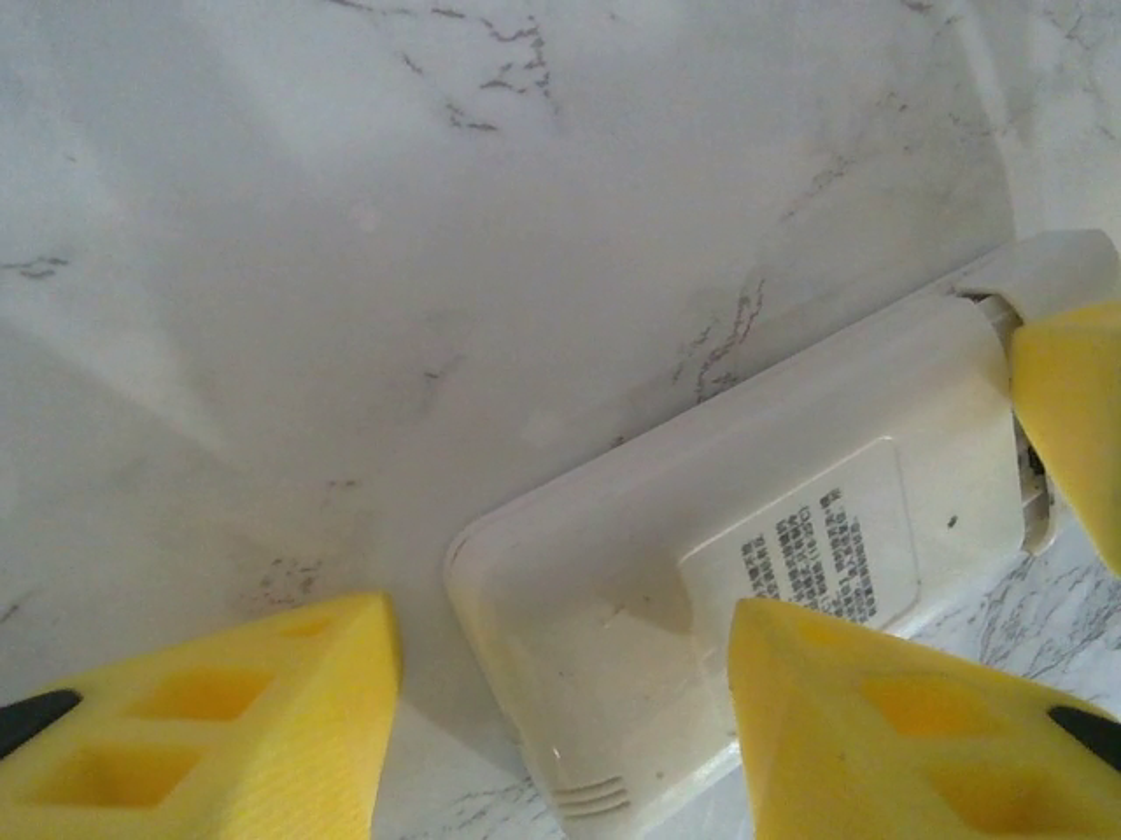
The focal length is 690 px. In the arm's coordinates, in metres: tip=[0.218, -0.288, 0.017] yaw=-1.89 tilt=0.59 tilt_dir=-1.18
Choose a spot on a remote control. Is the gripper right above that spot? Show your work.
Remote control: pixel (752, 510)
Going straight down, the gripper lands at: (565, 630)
Gap right in the picture ≈ 0.022 m
Gap up in the picture ≈ 0.018 m
Picture right, in the arm's axes = (cos(yaw), sin(yaw)) = (cos(-1.89), sin(-1.89)) = (-0.314, -0.949)
Picture up, in the arm's axes = (-sin(yaw), cos(yaw)) = (0.949, -0.314)
Move = gap right × picture right + gap up × picture up = 0.022 × (-0.314, -0.949) + 0.018 × (0.949, -0.314) = (0.010, -0.027) m
Target = tip + move = (0.218, -0.288) + (0.010, -0.027) = (0.228, -0.315) m
Length of the move = √(0.010² + (-0.027)²) = 0.029 m
Lined up (within 0.02 m)? 0.029 ≥ 0.02, so no
